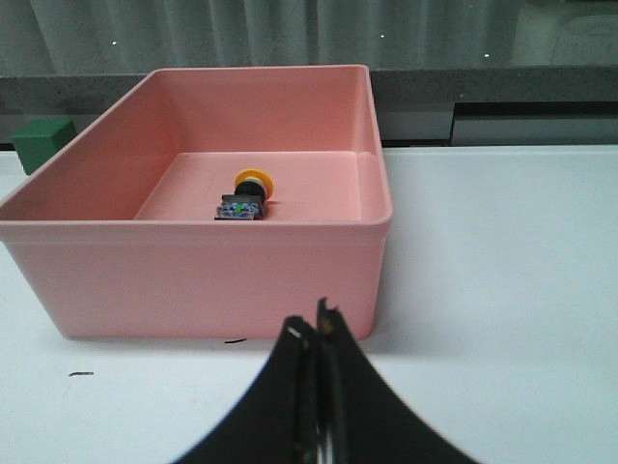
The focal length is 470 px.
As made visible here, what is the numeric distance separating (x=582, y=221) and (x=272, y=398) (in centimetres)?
44.0

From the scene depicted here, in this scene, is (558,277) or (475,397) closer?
(475,397)

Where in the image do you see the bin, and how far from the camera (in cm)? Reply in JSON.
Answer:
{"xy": [194, 262], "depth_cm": 28.3}

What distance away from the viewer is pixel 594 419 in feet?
0.883

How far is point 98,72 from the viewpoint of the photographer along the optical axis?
1.815ft

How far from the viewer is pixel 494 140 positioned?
58.0 centimetres

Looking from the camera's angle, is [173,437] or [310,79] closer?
[173,437]

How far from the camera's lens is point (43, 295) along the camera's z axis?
0.305 m

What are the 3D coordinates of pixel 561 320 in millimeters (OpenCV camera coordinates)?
(178, 69, 333)

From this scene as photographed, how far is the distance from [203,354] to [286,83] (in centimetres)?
32.3

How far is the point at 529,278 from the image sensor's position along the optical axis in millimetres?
371

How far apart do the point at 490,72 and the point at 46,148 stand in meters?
0.496

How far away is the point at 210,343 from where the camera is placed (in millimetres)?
325

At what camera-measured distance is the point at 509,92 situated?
0.536 m

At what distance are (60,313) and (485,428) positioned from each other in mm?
271

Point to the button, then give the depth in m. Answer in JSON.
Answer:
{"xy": [246, 196], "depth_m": 0.423}

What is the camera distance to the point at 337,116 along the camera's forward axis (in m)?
0.545

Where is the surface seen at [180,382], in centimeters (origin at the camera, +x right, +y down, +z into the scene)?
(-7.9, 10.1, 29.9)

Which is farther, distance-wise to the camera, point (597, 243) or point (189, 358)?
point (597, 243)
